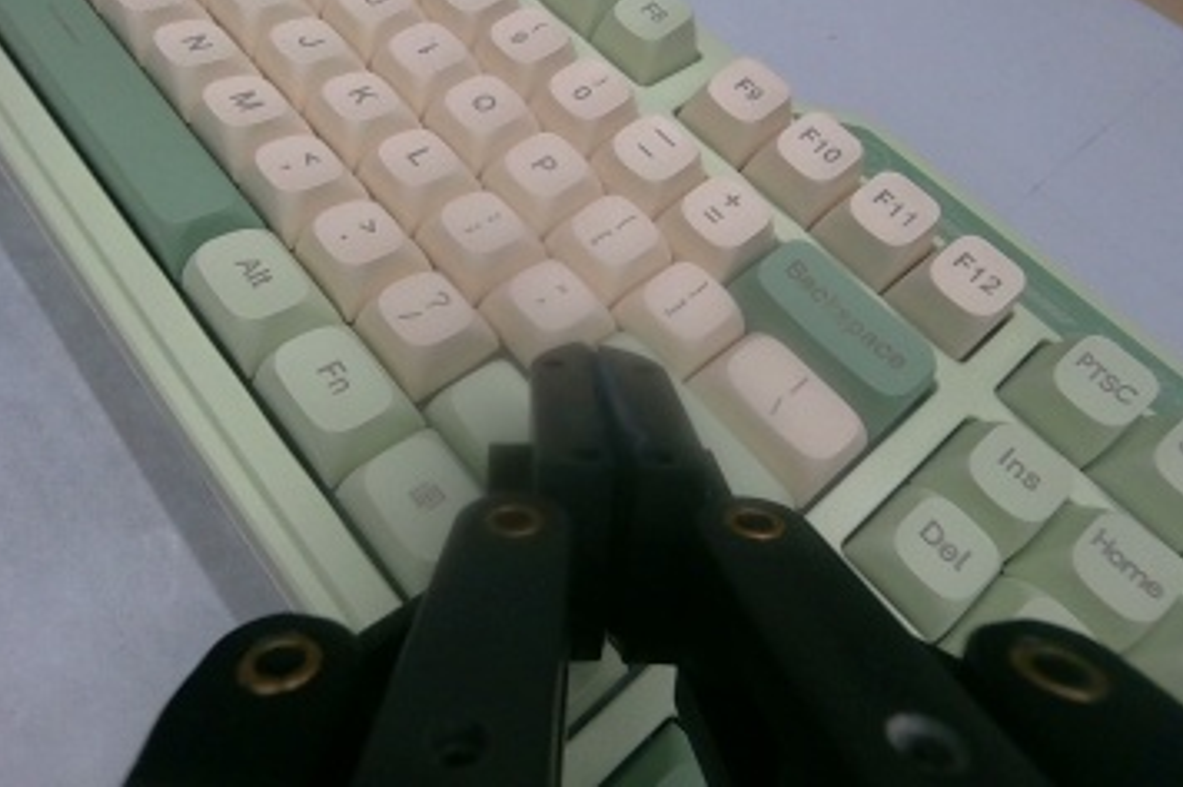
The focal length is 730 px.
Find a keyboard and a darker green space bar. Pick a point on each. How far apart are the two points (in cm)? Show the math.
Keyboard: pixel (373, 187), depth ~ 13.3 cm
Darker green space bar: pixel (161, 177), depth ~ 12.2 cm
Difference in the image plane ~ 3.4 cm
Depth difference = 13.3 - 12.2 = 1.1 cm
Distance = sqrt(difference in the image plane**2 + depth difference**2) = sqrt(3.4**2 + 1.1**2) = 3.6 cm
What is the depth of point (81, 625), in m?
0.111
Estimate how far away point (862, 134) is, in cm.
15.9
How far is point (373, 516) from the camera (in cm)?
10.1
